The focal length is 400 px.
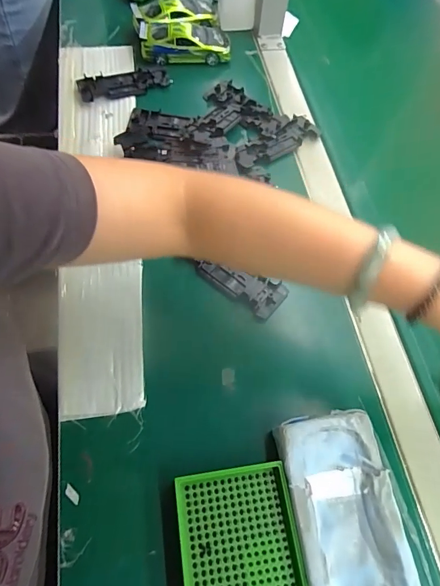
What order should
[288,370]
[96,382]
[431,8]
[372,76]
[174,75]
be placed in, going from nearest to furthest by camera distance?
[96,382] → [288,370] → [174,75] → [431,8] → [372,76]

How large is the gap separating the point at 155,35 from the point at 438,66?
763 mm

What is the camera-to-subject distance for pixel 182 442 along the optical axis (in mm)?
404

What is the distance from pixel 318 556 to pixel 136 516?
5.84 inches

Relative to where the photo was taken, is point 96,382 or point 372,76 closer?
point 96,382

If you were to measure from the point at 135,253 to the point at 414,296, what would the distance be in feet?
0.657

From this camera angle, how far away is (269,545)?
31.3 cm

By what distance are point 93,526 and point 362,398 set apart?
0.877ft

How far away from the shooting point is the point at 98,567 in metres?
0.312

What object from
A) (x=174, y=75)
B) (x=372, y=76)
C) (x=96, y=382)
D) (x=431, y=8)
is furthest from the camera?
(x=372, y=76)

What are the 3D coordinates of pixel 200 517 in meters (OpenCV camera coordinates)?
(-0.016, 0.181, 0.319)

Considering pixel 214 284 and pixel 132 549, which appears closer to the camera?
pixel 132 549

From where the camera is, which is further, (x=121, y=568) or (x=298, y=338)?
(x=298, y=338)

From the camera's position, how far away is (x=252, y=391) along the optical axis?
0.417 metres

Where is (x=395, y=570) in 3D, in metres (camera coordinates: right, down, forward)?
(0.132, 0.208, 0.297)

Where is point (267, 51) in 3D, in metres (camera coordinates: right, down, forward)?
(0.072, -0.369, 0.603)

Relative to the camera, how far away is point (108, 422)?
1.175 feet

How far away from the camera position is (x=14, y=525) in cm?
23.1

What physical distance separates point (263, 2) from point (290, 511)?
25.70 inches

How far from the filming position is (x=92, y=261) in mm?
296

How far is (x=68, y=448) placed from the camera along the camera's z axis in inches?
13.72

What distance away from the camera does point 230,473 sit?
33.0 cm

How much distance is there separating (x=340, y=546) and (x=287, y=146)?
440 mm
